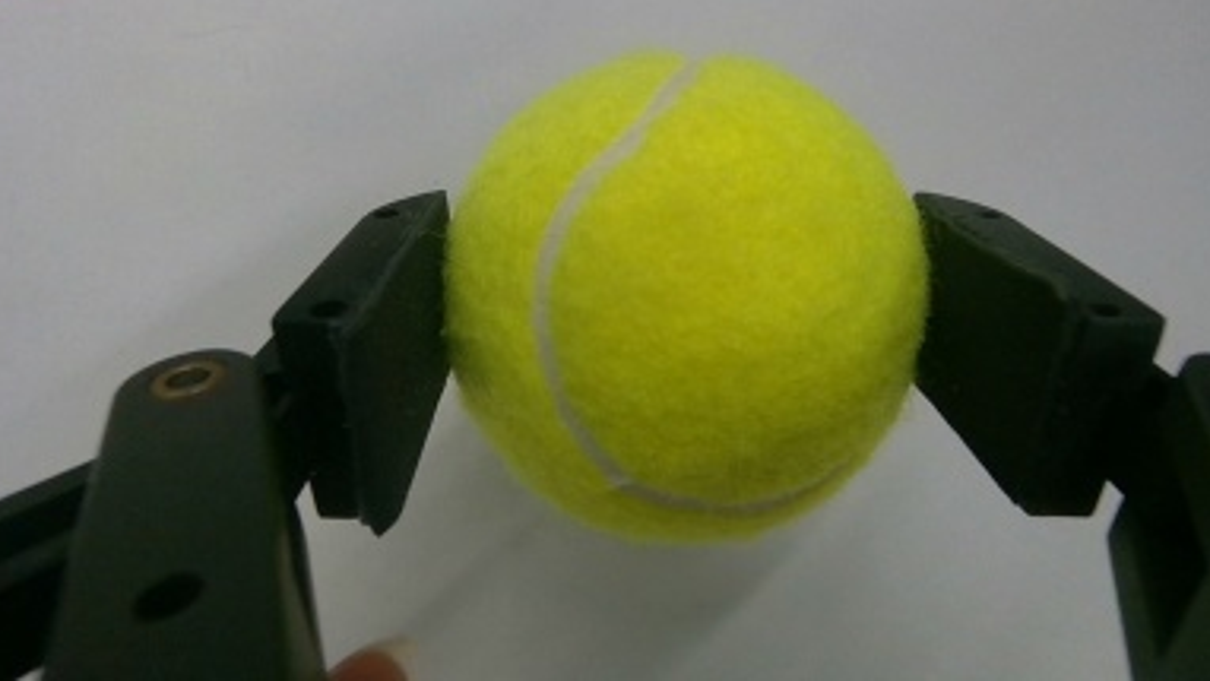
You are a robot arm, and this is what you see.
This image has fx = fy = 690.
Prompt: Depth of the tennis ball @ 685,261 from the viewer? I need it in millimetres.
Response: 84mm.

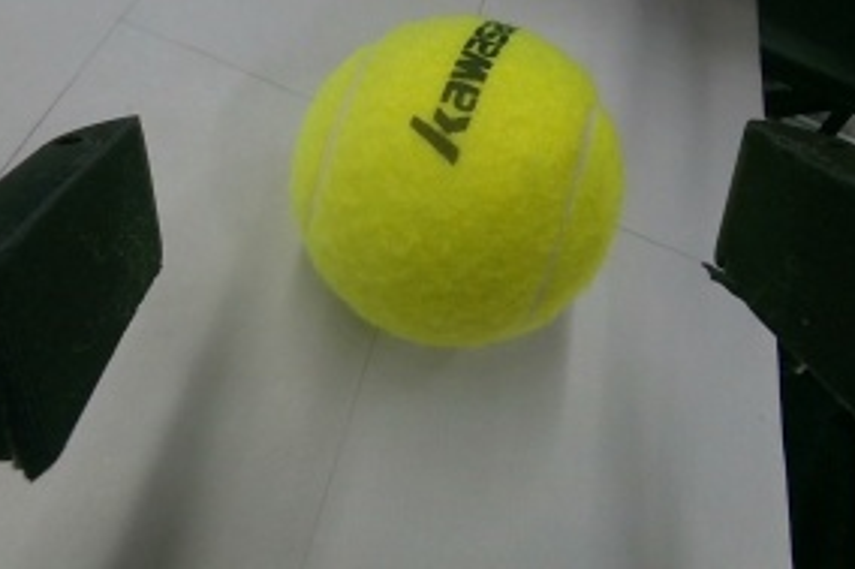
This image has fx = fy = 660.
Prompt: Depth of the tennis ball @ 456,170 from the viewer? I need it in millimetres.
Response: 105mm.

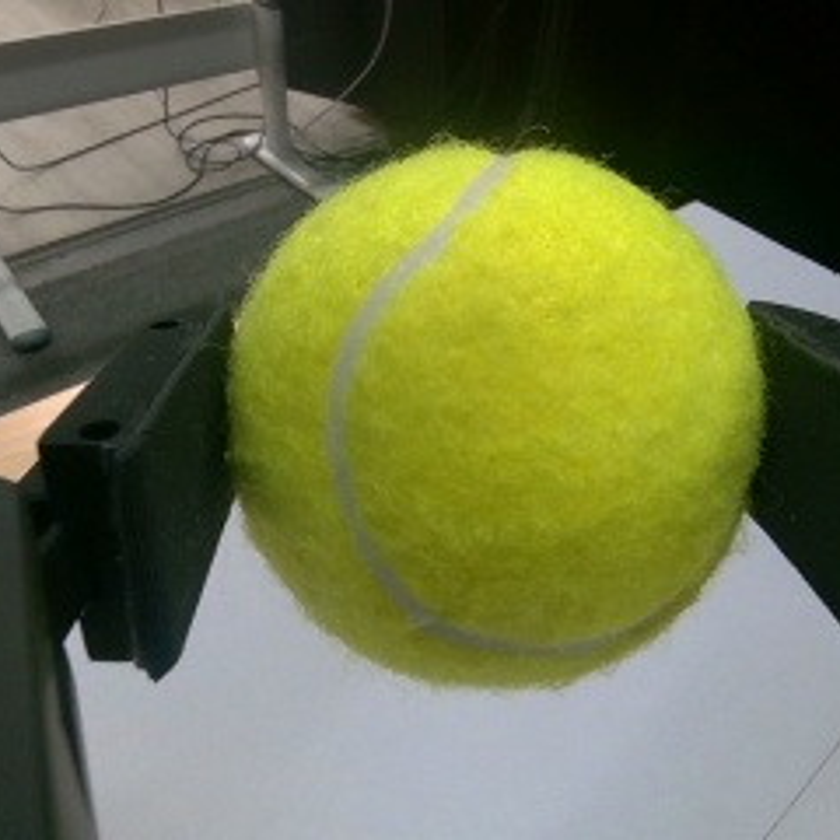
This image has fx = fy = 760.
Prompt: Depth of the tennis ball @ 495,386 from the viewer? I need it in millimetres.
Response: 84mm.

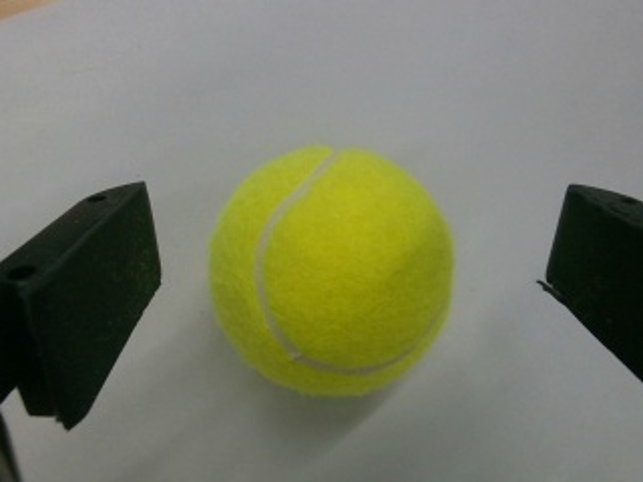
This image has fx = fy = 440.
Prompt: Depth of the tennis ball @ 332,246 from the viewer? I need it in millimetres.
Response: 92mm.

